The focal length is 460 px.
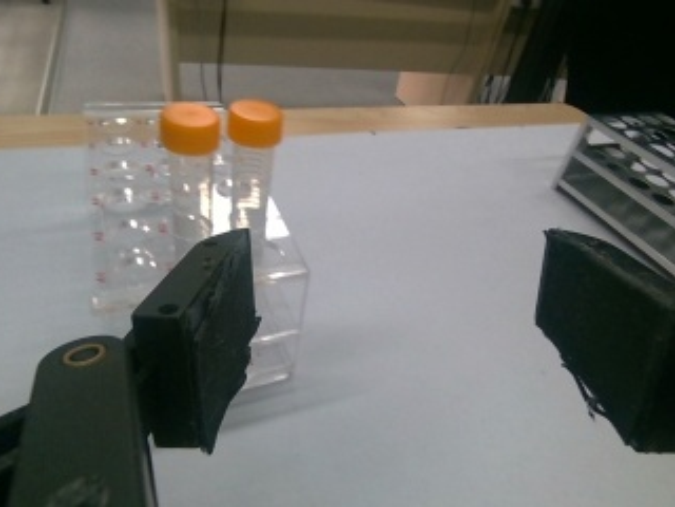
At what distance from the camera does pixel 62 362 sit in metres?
0.066

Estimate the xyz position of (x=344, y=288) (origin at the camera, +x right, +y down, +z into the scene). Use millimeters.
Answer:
(5, 21, 281)

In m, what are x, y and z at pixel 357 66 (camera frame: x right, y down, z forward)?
(0.071, -0.652, 1.597)

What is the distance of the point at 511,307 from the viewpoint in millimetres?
292

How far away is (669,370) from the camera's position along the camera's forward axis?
0.069m

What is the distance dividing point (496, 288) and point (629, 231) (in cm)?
14.8

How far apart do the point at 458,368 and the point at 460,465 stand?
55mm

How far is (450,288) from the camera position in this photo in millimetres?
296

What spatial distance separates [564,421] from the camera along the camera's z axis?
231mm

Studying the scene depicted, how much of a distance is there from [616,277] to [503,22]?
6.095 ft

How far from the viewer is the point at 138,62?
7.231ft

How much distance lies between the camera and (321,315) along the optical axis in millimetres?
261

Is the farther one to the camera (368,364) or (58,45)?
(58,45)

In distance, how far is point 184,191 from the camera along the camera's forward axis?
0.175m

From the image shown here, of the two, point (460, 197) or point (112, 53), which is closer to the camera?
point (460, 197)

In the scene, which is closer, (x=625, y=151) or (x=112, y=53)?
(x=625, y=151)

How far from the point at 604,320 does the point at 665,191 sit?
35.2cm
